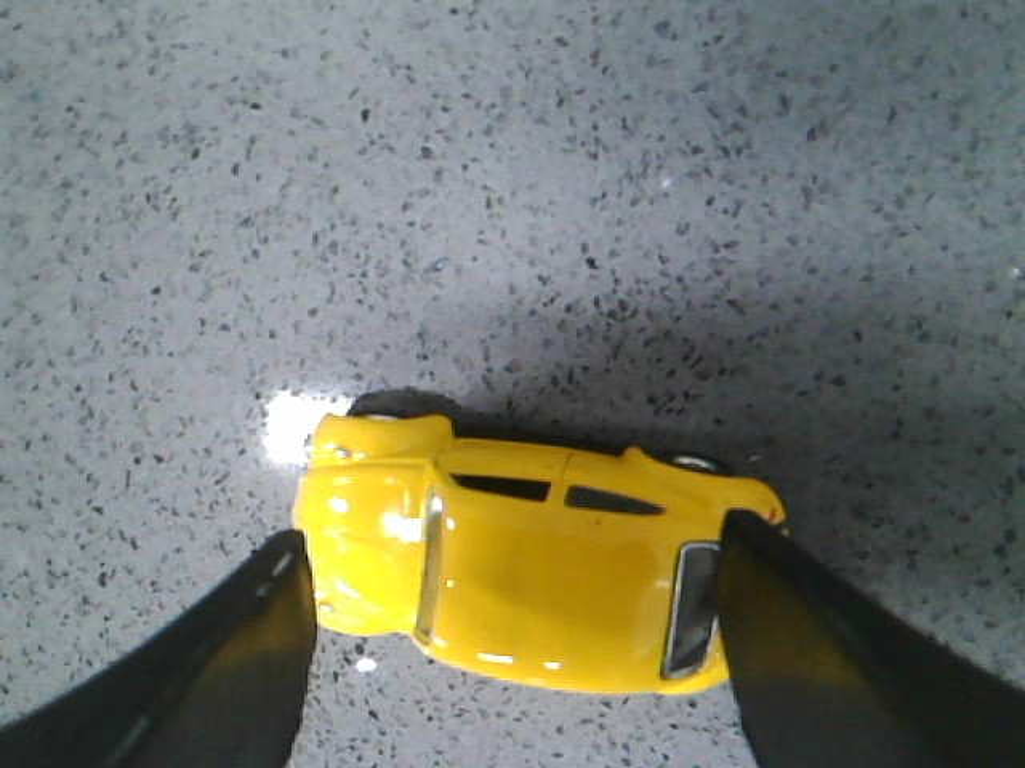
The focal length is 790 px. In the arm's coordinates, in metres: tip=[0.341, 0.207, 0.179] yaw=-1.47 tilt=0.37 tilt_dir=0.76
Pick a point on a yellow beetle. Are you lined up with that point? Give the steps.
Yellow beetle: pixel (535, 564)
Spot straight below the gripper: (561, 528)
Offset right in the picture ≈ -0.005 m
Offset up in the picture ≈ -0.007 m
Picture right, in the arm's axes = (cos(yaw), sin(yaw)) = (cos(-1.47), sin(-1.47)) = (0.101, -0.995)
Picture up, in the arm's axes = (-sin(yaw), cos(yaw)) = (0.995, 0.101)
Move = offset right · picture right + offset up · picture up = -0.005 · (0.101, -0.995) + (-0.007) · (0.995, 0.101) = (-0.007, 0.004) m
Target = tip + move = (0.341, 0.207) + (-0.007, 0.004) = (0.334, 0.211) m
Distance to move = √((-0.007)² + 0.004²) = 0.008 m
Lined up (within 0.02 m)? 0.008 < 0.02, so yes
